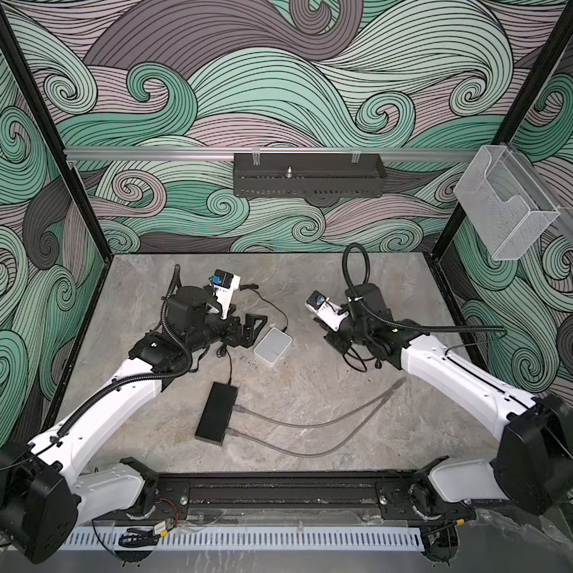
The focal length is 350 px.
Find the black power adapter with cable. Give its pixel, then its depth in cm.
(221, 352), 98.5 cm
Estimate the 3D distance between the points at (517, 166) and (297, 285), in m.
0.669
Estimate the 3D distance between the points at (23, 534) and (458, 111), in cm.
120.1
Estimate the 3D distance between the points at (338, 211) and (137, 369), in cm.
87.2
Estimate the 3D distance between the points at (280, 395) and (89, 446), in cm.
54.9
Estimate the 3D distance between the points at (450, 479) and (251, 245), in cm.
88.9
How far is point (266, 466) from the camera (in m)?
0.796
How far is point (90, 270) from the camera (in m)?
1.182
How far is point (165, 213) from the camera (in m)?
1.169
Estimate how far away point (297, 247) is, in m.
1.296
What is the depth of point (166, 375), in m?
0.555
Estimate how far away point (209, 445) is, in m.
0.829
